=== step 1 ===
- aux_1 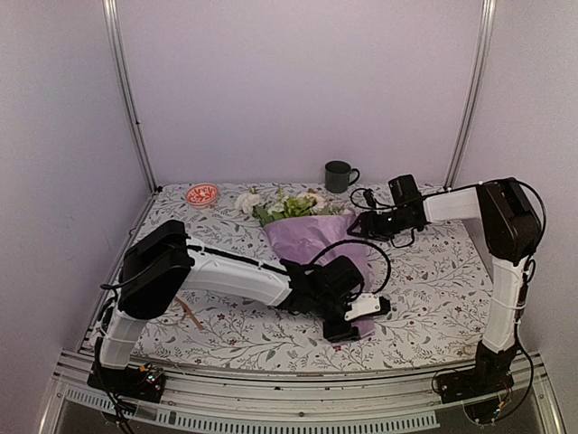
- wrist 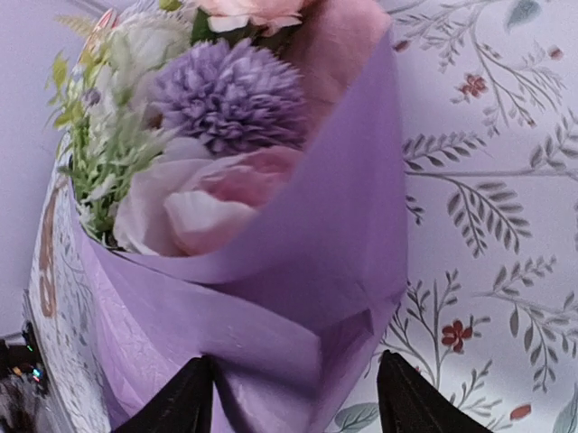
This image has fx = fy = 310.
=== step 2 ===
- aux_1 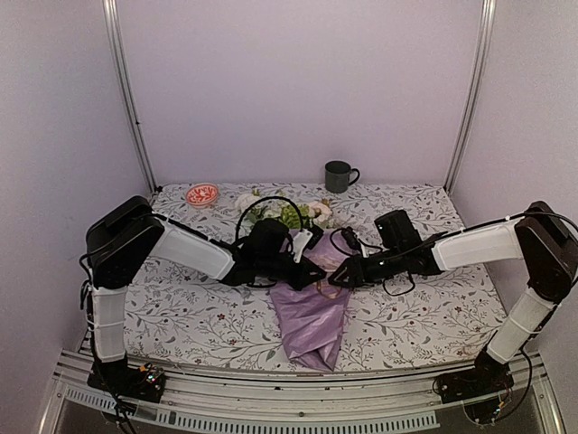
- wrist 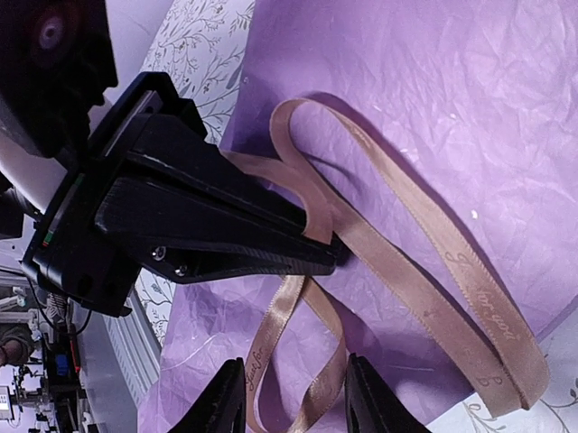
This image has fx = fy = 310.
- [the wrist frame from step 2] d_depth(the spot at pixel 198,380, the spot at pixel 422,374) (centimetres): 7.1
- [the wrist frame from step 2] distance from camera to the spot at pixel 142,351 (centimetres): 33.1
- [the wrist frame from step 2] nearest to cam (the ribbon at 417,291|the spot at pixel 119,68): ribbon at 417,291
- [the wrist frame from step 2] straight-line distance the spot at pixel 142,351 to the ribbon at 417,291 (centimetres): 36.3
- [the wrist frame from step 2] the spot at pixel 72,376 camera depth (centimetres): 231.8
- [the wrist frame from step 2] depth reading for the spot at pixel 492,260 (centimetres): 7.6
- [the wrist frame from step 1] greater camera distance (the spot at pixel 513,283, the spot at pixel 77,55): spot at pixel 77,55
